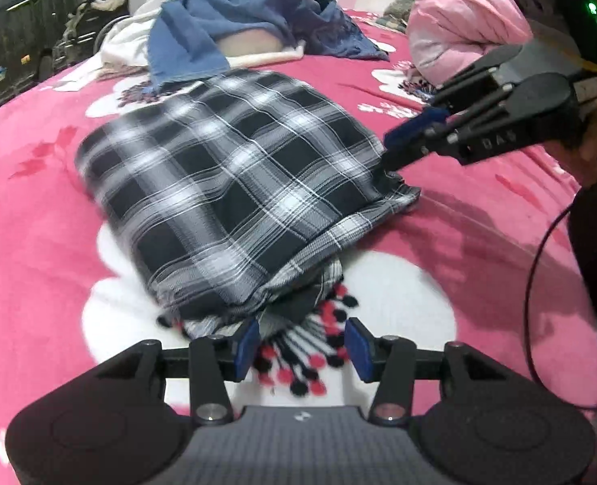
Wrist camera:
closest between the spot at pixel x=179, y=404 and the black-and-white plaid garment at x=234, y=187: the spot at pixel x=179, y=404
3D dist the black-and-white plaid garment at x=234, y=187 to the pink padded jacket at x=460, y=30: 52.1 cm
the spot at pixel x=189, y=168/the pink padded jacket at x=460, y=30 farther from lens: the pink padded jacket at x=460, y=30
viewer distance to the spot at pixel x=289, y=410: 6.1 cm
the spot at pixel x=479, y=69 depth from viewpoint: 16.9 cm
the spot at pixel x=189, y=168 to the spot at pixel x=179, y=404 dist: 17.4 cm
